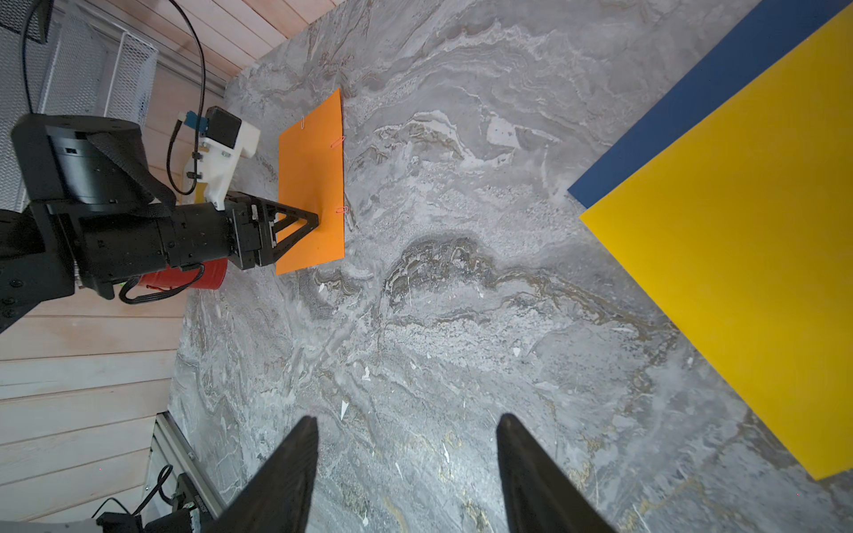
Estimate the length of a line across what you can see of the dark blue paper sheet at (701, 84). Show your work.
Real size: about 2.7 cm
Edge pixels: (690, 70), (719, 106)
Apparent size = sqrt((719 - 690)^2 + (106 - 70)^2) = 46 px
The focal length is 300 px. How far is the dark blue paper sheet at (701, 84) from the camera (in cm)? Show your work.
Distance from the camera = focal length * real size / apparent size = 300 * 2.7 / 46 = 17.6 cm
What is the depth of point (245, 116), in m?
0.586
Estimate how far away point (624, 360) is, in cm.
18.2
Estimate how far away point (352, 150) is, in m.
0.369
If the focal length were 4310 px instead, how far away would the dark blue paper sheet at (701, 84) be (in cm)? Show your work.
Distance from the camera = focal length * real size / apparent size = 4310 * 2.7 / 46 = 253.0 cm
